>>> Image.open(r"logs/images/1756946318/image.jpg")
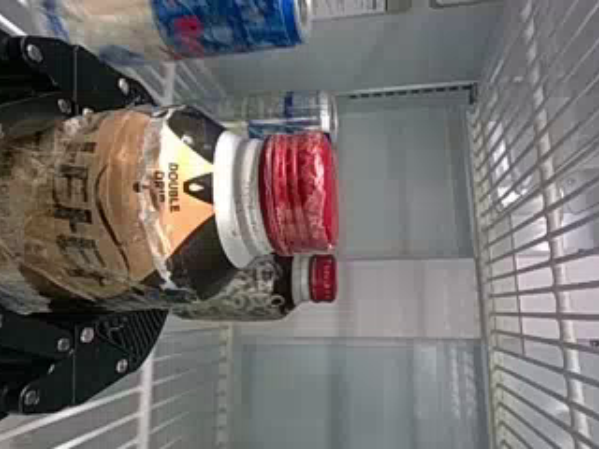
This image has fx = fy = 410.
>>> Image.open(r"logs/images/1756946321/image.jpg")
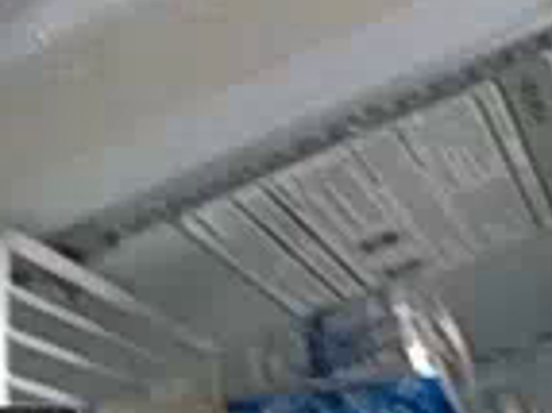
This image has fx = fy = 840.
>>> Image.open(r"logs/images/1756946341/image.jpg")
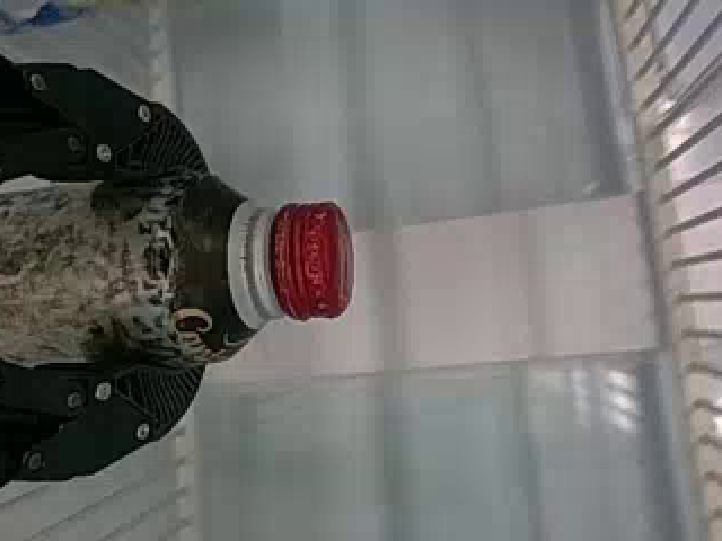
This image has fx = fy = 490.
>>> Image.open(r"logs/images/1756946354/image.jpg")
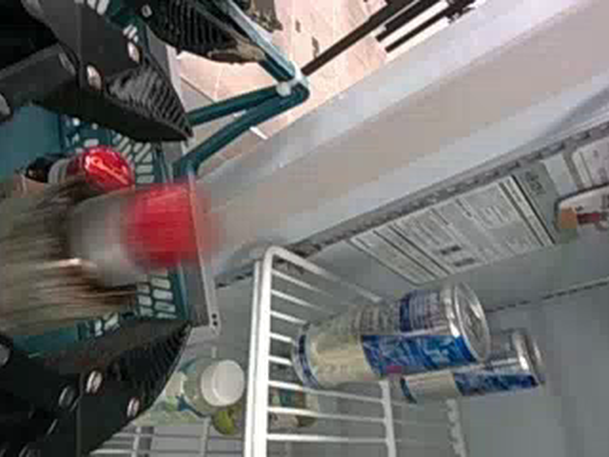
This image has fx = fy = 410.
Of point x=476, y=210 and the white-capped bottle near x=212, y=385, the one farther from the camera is the white-capped bottle near x=212, y=385.
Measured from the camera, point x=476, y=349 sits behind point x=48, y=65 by 12.7 centimetres.
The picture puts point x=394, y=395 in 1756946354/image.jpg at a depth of 40.6 centimetres.
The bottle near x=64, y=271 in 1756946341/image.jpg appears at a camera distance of 15.4 centimetres.
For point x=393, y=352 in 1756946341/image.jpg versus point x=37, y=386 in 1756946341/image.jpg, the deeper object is point x=393, y=352 in 1756946341/image.jpg.
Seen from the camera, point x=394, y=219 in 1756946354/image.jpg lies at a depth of 32.4 centimetres.
